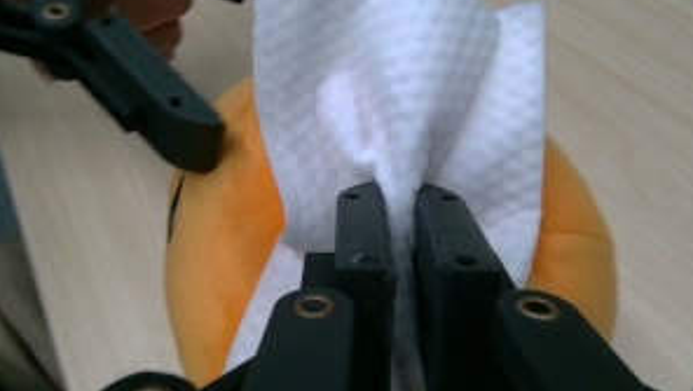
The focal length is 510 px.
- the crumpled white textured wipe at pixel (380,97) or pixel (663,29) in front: the crumpled white textured wipe at pixel (380,97)
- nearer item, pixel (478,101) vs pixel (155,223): pixel (478,101)
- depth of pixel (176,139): 0.124 metres
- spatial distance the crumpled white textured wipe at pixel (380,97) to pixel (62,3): 0.089 metres
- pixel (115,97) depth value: 0.129 metres
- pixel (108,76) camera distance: 0.130 metres
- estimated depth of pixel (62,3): 0.132 metres
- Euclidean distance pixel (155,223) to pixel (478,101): 0.165 metres
